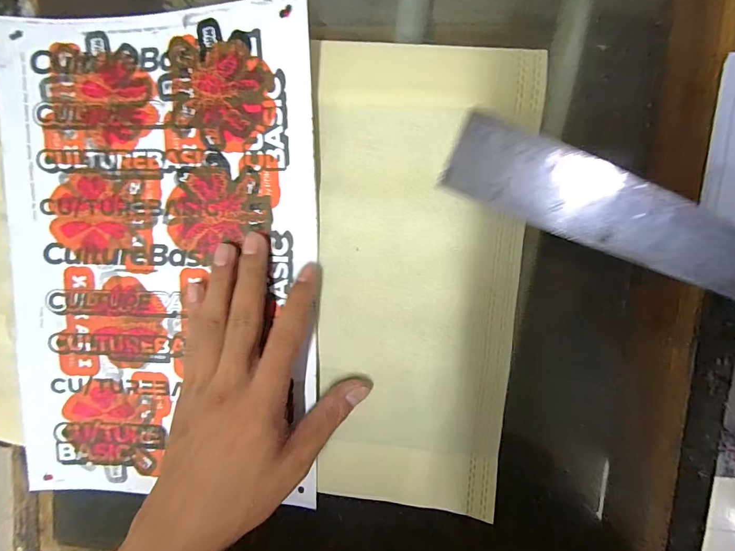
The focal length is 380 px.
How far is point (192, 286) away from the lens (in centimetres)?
25.8

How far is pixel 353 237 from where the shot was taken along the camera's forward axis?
24.9 centimetres

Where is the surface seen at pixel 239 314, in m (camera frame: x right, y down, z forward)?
(-0.078, 0.024, 0.234)

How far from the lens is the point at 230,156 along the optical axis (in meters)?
0.249

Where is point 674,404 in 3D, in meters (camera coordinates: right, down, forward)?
(0.196, 0.082, 0.243)

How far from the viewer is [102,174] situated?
26.1 cm

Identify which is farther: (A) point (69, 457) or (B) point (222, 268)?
(A) point (69, 457)

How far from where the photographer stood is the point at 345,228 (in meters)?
0.250

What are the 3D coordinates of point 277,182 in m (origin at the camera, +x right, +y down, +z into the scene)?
(-0.058, -0.060, 0.246)

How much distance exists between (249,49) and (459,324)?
0.706 ft

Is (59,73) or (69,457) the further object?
(69,457)

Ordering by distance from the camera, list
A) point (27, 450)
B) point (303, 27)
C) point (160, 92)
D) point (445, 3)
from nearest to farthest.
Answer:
point (303, 27) < point (160, 92) < point (27, 450) < point (445, 3)

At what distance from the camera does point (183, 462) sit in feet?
0.715

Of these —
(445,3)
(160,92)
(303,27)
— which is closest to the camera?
(303,27)

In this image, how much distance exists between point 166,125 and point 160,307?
123 mm

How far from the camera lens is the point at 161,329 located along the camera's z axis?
26.7 cm

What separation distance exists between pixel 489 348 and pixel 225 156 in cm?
21.2

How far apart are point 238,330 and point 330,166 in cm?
11.8

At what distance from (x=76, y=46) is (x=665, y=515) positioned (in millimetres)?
494

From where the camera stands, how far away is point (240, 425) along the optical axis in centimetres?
21.6

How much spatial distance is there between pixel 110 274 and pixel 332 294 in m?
0.158

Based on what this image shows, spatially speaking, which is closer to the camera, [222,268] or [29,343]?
[222,268]

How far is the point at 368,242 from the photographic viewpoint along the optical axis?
9.80 inches
